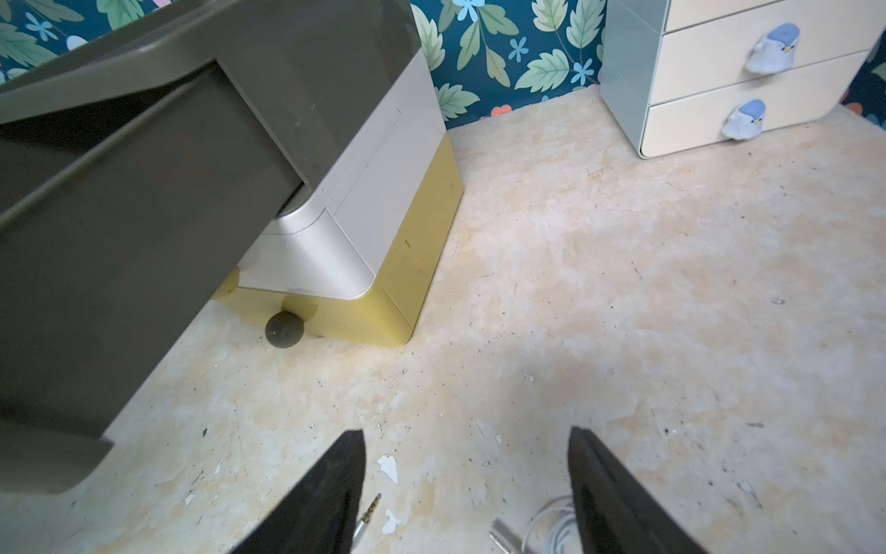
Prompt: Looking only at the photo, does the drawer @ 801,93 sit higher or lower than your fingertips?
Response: higher

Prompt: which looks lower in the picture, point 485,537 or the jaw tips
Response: point 485,537

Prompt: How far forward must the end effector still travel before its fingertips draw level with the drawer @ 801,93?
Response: approximately 25.9 centimetres

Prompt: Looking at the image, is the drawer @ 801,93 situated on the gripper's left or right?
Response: right

